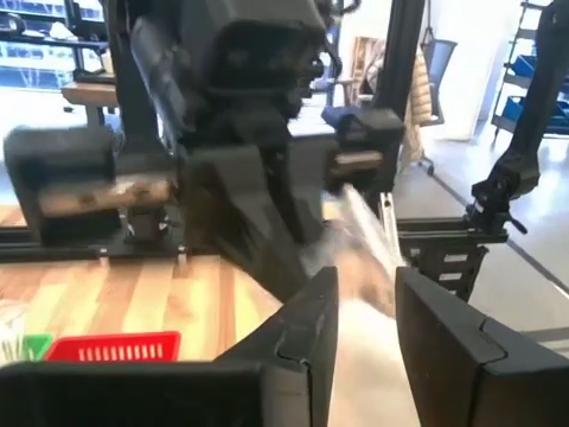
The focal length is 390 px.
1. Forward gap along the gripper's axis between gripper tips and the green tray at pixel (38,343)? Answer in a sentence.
Moving straight along its axis, the tool tip reaches the level of the green tray at pixel (38,343) after 19.6 cm.
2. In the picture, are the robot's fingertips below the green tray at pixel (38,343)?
No.
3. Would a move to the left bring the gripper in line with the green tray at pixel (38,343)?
yes
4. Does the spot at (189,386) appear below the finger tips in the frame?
Yes.
